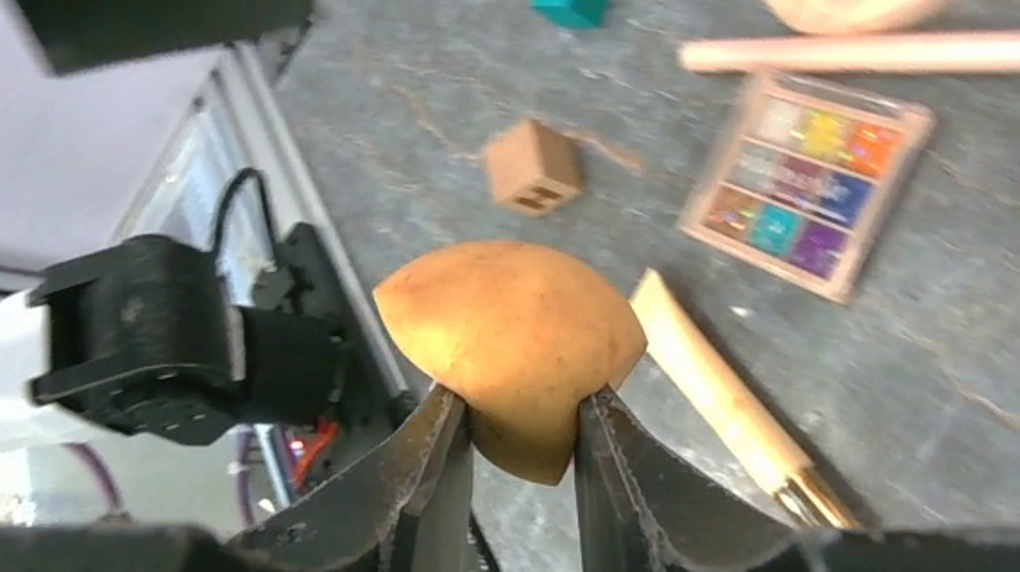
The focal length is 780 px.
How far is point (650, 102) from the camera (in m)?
0.340
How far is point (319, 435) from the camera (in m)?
0.430
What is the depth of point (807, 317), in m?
0.280
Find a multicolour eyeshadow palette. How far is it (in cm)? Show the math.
Location: (811, 159)
Opposite edges: (760, 267), (847, 88)
Span in pixels = sqrt((847 - 760)**2 + (267 - 88)**2) = 199 px
Physical span ~ 7.1 cm
Distance = focal length * physical span / span in pixels = 780 * 7.1 / 199 = 27.8 cm
